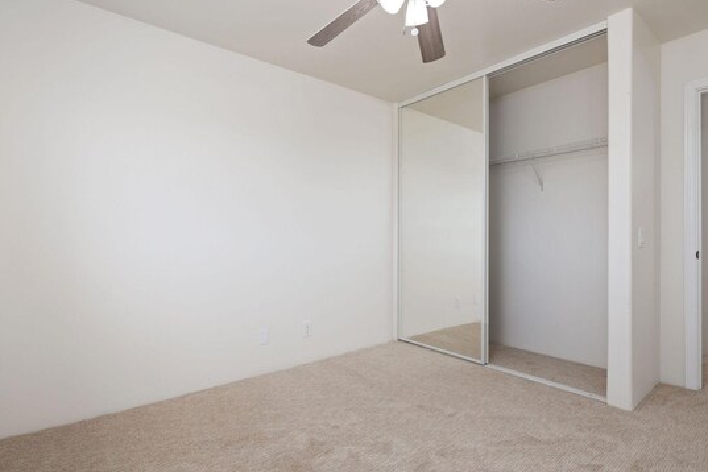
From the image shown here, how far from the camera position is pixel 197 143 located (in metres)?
2.55

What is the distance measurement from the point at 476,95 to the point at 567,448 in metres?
2.59

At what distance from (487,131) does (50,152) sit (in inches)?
118

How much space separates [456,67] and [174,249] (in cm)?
255

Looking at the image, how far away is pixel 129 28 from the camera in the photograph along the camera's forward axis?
2304mm

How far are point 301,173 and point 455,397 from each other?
205cm

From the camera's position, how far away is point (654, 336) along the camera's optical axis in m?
2.75

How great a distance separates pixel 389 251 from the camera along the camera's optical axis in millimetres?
3838

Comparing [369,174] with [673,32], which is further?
[369,174]

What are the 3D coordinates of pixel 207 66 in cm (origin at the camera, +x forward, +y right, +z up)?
(262, -103, 119)

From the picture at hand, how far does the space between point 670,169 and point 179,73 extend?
347 centimetres

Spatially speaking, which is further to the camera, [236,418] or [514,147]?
[514,147]

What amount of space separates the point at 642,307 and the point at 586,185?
3.74 feet

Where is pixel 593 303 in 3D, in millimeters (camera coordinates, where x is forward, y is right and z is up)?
(3190, 1969, -566)

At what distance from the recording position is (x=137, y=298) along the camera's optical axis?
7.51 feet

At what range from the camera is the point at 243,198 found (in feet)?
9.14

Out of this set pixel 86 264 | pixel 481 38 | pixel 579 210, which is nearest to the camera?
pixel 86 264

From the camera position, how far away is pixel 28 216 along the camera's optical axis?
1.95 meters

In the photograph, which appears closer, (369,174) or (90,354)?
(90,354)

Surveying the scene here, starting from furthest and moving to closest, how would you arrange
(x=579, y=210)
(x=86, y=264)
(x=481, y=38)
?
(x=579, y=210), (x=481, y=38), (x=86, y=264)

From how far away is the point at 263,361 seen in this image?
2.87 metres

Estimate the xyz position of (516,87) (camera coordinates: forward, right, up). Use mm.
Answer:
(3537, 1461, 1342)

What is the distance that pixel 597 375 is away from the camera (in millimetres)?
2957
